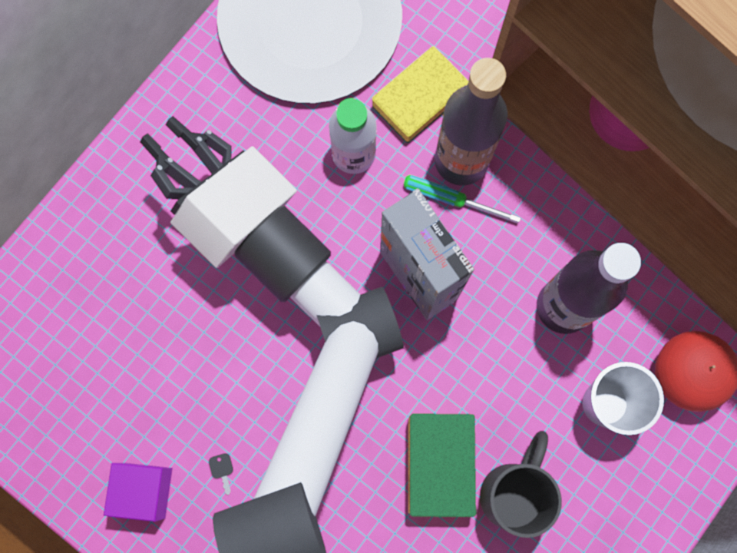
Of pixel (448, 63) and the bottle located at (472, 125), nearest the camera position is the bottle located at (472, 125).
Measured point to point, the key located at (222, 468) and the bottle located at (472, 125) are 16.8in apart.
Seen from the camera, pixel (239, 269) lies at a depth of 39.5in.
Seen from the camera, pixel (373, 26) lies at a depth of 41.1in.
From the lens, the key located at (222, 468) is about 37.8in away.
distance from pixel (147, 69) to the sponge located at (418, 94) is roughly 19.6in
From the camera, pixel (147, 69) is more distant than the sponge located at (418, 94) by 12.6in.
